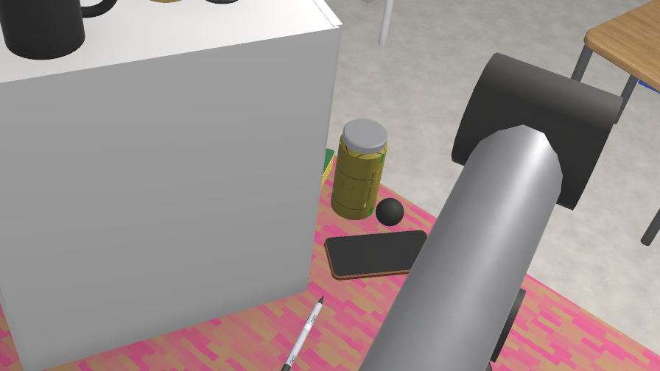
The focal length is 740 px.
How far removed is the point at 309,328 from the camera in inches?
38.09

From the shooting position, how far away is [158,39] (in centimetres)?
67.8

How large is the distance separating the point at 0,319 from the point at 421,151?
4.955ft

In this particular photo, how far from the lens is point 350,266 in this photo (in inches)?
41.28

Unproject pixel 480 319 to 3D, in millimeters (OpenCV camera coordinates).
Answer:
(88, 79, 436)

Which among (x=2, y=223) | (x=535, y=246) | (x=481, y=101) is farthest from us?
(x=2, y=223)

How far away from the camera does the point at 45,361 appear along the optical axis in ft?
2.91

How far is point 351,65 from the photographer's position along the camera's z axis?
8.303 ft

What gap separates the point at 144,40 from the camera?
2.214 ft

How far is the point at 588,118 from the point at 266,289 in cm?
57.2

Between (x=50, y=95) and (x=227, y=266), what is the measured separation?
0.34 m

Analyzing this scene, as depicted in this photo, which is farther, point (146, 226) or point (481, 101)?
point (146, 226)

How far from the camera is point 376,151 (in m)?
1.03

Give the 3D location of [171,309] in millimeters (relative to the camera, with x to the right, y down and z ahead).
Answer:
(-197, 154, 920)

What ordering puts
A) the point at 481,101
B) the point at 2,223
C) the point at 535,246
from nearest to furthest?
the point at 535,246 < the point at 481,101 < the point at 2,223

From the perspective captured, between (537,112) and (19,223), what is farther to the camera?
(19,223)

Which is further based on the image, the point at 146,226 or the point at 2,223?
the point at 146,226

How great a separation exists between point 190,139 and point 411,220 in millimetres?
486

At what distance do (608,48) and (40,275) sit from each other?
1.59 m

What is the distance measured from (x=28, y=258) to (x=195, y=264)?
0.19 m

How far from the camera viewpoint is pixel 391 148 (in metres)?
2.25

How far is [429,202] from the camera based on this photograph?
209.7cm

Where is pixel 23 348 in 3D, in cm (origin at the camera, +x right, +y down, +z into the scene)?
(-35.2, 18.8, 85.3)
